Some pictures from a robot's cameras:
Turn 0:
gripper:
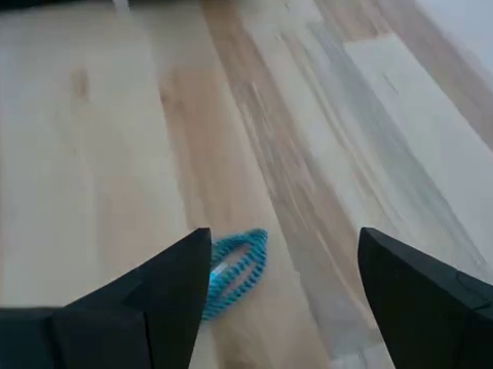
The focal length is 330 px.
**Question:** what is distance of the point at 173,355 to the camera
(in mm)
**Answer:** About 71 mm.

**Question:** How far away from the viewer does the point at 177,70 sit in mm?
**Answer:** About 220 mm.

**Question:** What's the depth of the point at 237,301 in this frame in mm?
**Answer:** About 144 mm.

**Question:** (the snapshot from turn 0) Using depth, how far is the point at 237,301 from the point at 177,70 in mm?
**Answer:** About 153 mm.

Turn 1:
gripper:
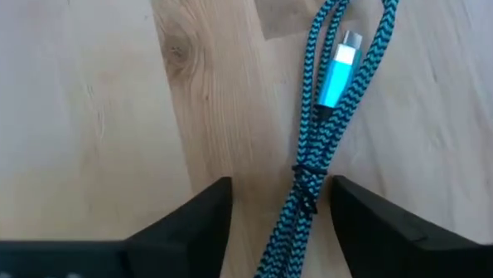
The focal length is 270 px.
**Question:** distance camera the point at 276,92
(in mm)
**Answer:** About 99 mm.

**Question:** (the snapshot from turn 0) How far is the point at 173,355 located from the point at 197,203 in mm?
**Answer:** About 102 mm.

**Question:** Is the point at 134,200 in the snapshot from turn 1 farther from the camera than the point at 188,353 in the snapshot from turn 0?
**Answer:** Yes.

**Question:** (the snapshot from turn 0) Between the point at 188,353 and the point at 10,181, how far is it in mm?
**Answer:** About 154 mm.

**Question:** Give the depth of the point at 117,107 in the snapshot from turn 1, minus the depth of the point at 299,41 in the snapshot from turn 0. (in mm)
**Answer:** -129 mm.

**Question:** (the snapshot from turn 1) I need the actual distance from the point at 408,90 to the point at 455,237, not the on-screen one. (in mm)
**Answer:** About 56 mm.

